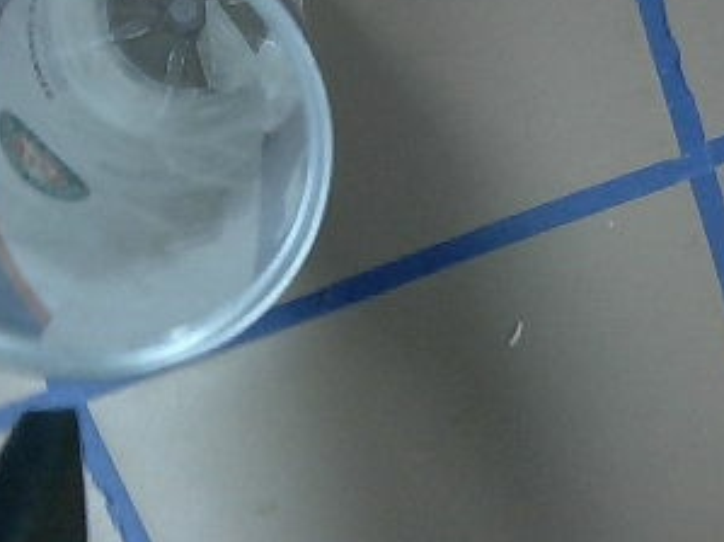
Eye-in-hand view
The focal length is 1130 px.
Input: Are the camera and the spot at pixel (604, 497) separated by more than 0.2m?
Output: yes
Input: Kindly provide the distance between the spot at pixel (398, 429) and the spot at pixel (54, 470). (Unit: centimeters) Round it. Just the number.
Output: 30
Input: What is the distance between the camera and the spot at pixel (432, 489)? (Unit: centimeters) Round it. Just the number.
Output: 43
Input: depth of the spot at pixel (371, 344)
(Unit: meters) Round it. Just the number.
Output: 0.41
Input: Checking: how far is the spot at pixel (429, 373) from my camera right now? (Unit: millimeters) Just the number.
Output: 414
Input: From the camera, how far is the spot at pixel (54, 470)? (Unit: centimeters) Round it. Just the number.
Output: 13
